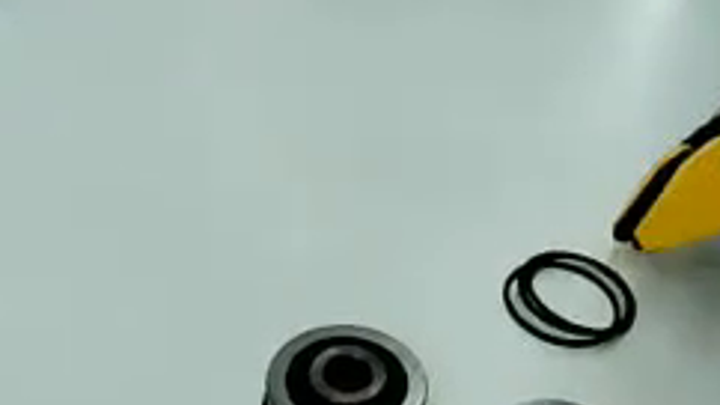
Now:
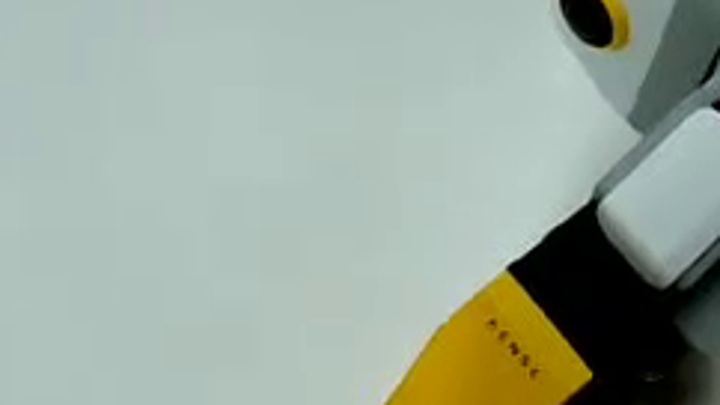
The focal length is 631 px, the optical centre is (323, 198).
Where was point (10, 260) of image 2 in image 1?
[91, 189]
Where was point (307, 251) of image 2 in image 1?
[353, 201]
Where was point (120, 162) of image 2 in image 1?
[191, 122]
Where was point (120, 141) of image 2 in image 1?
[191, 106]
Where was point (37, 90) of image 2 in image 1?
[113, 61]
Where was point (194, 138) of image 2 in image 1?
[257, 109]
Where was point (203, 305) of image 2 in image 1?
[262, 232]
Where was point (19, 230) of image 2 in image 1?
[99, 167]
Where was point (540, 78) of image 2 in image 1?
[564, 89]
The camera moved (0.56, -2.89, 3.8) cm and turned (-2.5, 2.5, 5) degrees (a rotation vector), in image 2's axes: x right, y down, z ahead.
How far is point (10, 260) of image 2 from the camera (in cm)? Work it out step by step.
Match in image 1: (91, 189)
Lens distortion: too large to triangulate
Estimated depth ≈ 21.3 cm
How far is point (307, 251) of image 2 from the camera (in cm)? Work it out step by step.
Match in image 1: (353, 201)
Lens distortion: small
Corrected for the turn = (353, 201) rotated by (2.5, -2.5, -5) degrees = (324, 172)
Disparity in y = 172 - 251 = -79 px
Pixels from centre = 172 - 198 = -26 px
Depth = (focal length * move down - pixels from centre * move ahead) / disparity = (631 * (-2.89) - (-26) * 3.8) / (-79) = (-1823.59 - (-98.8)) / (-79) = -1724.79 / (-79) = 21.8 cm
